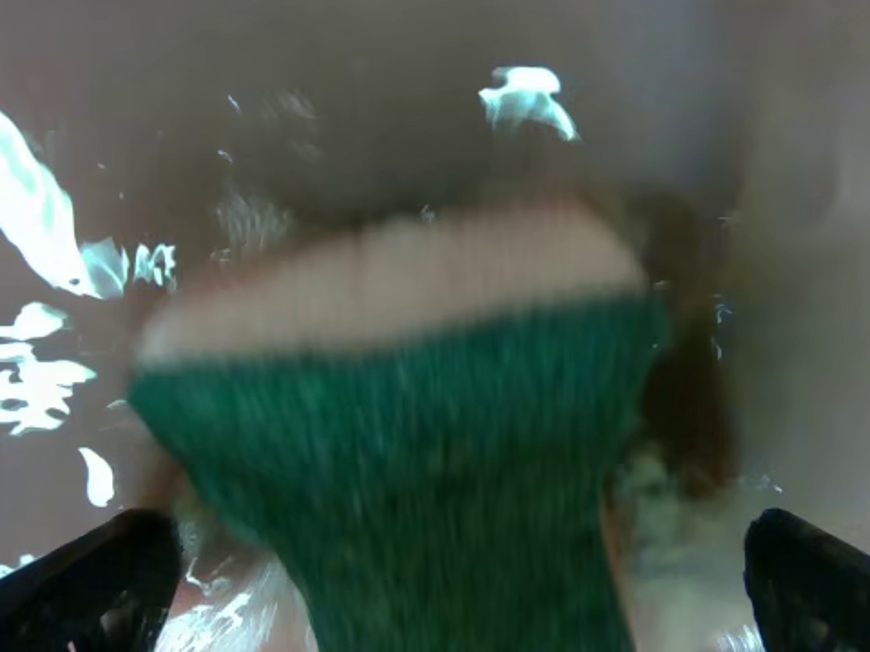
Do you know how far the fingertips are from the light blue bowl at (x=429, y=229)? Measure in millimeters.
This image doesn't seem to have a light blue bowl in it.
